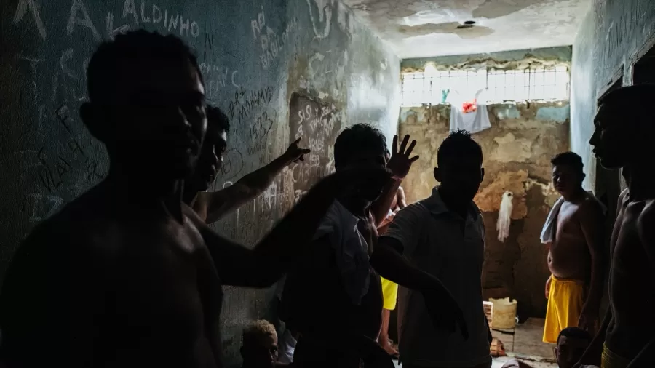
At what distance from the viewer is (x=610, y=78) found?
152 inches

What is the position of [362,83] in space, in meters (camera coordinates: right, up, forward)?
(0.42, 1.21, 5.73)

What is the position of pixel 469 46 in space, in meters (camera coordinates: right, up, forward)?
(1.99, 1.94, 6.71)

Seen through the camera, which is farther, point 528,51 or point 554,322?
point 528,51

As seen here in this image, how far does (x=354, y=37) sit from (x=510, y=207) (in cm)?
324

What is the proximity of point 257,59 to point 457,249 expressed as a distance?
2209mm

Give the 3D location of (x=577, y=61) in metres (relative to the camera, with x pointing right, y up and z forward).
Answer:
(3.13, 1.53, 5.96)

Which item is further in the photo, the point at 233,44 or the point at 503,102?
the point at 503,102

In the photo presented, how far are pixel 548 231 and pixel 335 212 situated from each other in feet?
10.6

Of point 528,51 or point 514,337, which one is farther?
point 528,51

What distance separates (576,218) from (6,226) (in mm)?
3889

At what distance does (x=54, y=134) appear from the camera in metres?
1.93

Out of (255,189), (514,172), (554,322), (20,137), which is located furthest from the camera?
(514,172)

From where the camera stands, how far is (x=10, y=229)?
1.76 m

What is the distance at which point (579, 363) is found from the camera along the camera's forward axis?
2029mm

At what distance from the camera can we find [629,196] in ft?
5.93

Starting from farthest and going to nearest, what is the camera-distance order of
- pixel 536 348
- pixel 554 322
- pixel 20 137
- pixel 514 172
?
pixel 514 172
pixel 536 348
pixel 554 322
pixel 20 137

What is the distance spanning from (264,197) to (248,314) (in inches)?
34.6

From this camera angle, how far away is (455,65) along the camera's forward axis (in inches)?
280

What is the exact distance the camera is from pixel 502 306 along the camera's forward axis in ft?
19.0

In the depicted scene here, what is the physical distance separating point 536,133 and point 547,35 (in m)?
1.32

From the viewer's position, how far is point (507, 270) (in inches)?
263

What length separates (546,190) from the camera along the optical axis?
6590 millimetres
